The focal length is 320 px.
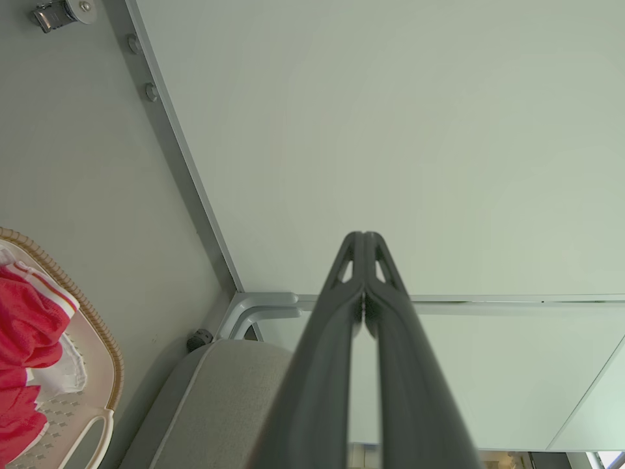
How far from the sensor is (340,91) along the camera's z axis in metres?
0.653

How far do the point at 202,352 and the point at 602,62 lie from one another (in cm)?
107.1

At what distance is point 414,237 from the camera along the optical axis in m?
0.793

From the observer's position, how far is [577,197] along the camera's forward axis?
0.640m

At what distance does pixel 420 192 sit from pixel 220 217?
1.674ft

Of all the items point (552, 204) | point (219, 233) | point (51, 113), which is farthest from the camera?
point (219, 233)

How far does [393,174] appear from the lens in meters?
0.720

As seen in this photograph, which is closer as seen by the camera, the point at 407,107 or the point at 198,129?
the point at 407,107

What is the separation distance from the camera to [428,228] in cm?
77.4

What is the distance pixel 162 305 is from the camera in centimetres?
79.3

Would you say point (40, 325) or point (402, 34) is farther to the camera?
point (402, 34)

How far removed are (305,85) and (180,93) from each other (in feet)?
0.880

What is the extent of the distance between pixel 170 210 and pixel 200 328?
34.0 centimetres

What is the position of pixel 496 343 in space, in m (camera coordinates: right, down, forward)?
(0.565, 0.336, 0.887)

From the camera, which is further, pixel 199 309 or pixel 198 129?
pixel 199 309

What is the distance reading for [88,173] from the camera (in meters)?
0.639

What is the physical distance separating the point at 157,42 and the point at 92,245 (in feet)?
1.363

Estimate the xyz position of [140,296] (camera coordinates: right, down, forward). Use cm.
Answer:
(-37.4, 13.6, 73.3)

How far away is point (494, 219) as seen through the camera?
721 millimetres

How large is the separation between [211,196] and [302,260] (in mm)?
284

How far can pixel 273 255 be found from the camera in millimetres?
895

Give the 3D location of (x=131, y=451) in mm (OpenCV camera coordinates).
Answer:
(-370, 444, 654)

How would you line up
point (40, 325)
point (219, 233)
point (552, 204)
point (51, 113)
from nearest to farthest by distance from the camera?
1. point (40, 325)
2. point (51, 113)
3. point (552, 204)
4. point (219, 233)
